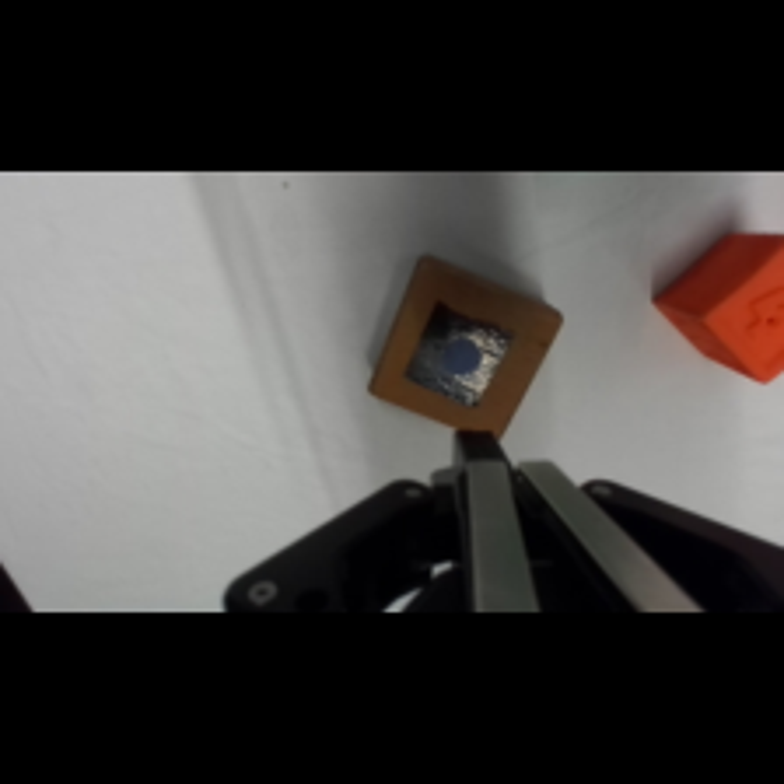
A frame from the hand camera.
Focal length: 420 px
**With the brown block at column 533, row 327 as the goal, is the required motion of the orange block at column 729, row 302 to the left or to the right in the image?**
left

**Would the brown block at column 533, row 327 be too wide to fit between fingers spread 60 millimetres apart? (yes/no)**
yes

